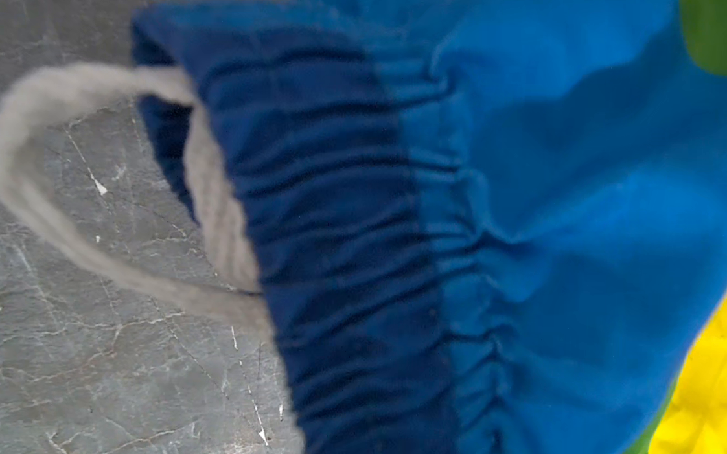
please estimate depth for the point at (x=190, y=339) Roughly 6.9 in from the viewpoint.
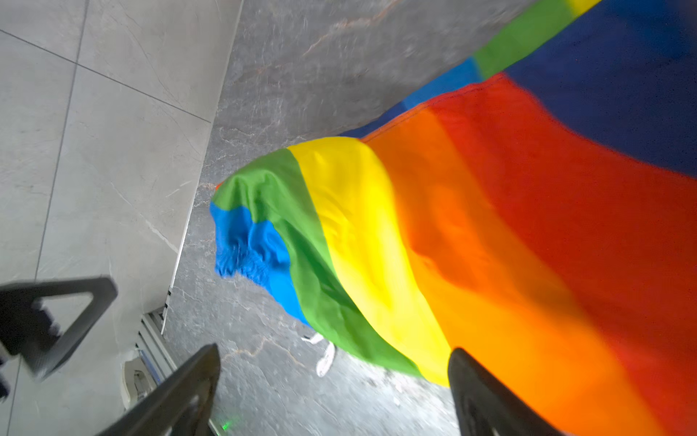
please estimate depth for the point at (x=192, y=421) Roughly 3.0 in from the viewpoint.
